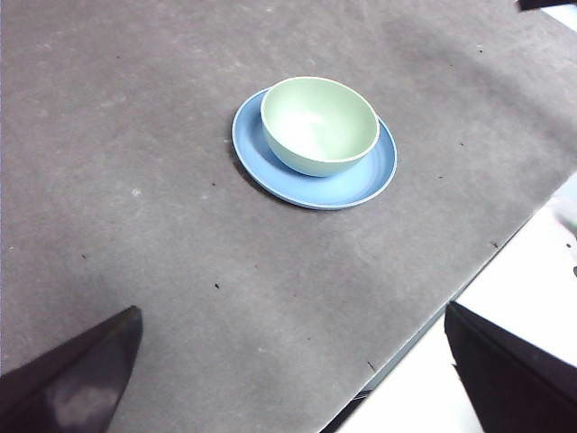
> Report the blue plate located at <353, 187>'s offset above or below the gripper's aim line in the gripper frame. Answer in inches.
Down: 2.5 inches
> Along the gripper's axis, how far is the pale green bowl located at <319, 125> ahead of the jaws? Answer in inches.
About 16.9 inches
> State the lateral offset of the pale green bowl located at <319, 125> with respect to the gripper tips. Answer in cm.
Right: 3.0 centimeters
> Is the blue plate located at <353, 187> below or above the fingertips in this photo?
Above
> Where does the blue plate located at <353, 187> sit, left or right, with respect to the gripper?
Right
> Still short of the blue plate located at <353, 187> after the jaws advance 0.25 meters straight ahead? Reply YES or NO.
YES
